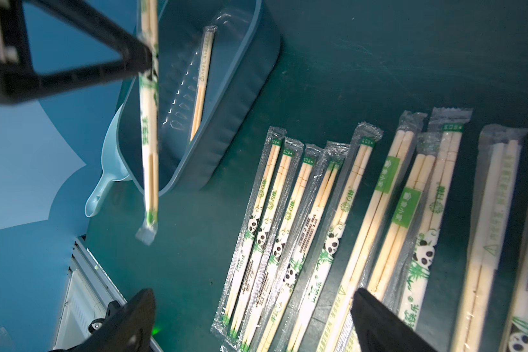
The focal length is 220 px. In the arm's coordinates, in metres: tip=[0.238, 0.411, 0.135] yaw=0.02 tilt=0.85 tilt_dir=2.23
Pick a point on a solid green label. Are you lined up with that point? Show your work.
Solid green label: pixel (391, 165)
Spot straight below the gripper: (325, 268)
Gap right in the picture ≈ 0.057 m
Gap up in the picture ≈ 0.079 m
Picture right, in the arm's axes = (cos(yaw), sin(yaw)) = (cos(0.02), sin(0.02)) = (1.000, 0.020)
Picture up, in the arm's axes = (-sin(yaw), cos(yaw)) = (-0.020, 1.000)
Move = gap right × picture right + gap up × picture up = 0.057 × (1.000, 0.020) + 0.079 × (-0.020, 1.000) = (0.055, 0.080) m
Goal = tip + move = (0.238, 0.411) + (0.055, 0.080) = (0.293, 0.491) m
Distance to move = √(0.055² + 0.080²) = 0.097 m
Lined up (within 0.02 m)? 0.097 ≥ 0.02, so no
